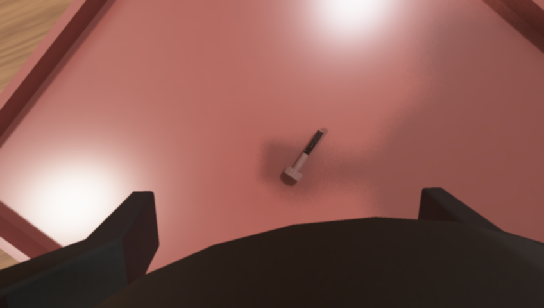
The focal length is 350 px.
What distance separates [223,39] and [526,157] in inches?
7.02

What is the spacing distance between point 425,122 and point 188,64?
0.431 ft

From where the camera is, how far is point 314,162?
191 millimetres

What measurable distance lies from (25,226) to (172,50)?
4.76 inches

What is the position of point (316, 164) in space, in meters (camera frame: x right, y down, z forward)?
(0.024, 0.006, 0.191)

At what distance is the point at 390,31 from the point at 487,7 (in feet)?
0.18

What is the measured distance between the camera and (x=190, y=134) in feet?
0.62

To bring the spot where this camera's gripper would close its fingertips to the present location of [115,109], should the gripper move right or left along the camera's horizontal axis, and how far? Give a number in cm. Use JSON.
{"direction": "left", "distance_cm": 8.8}

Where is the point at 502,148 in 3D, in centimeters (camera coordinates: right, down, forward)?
(12.7, -0.3, 19.6)

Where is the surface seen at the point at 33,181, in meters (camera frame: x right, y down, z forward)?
(-0.125, 0.015, 0.185)

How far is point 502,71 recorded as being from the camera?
19.4cm

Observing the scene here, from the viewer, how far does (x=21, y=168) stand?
0.18m

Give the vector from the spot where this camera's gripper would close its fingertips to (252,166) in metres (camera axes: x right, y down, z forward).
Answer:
(-0.016, -0.014, 0.073)

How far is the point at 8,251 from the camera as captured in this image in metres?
0.17

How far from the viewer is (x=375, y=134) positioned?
0.19 metres

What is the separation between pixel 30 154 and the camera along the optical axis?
0.605ft

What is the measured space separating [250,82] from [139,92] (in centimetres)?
5.8

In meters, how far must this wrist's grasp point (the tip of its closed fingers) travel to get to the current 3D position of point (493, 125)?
0.14

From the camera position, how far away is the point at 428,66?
19.2 centimetres

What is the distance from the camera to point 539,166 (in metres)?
0.20

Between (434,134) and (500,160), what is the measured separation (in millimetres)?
40
